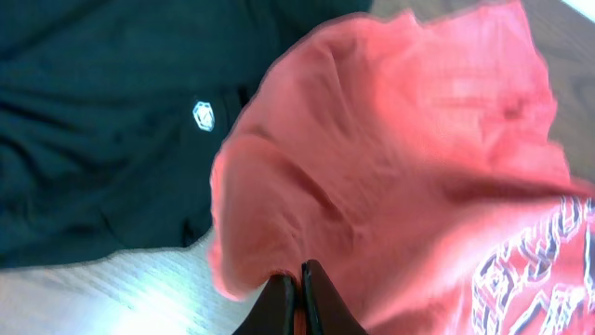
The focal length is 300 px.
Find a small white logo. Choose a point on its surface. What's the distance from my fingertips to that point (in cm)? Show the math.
Where the fingertips would meet: at (296, 274), depth ≈ 9.5 cm
Small white logo: at (203, 111), depth ≈ 24.2 cm
Forward = object depth - fingertip depth = 24.2 - 9.5 = 14.7 cm
Right of the fingertips ≈ -7.7 cm
Down from the fingertips ≈ -7.9 cm
Distance = sqrt(forward^2 + right^2 + down^2) = sqrt(14.7^2 + (-7.7)^2 + (-7.9)^2) = 18.4 cm
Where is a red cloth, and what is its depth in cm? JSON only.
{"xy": [391, 167], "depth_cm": 29.9}
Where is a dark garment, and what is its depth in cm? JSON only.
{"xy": [112, 64], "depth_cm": 25.8}
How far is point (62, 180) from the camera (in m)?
0.23
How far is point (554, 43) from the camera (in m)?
0.38
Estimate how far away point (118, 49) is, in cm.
26.0
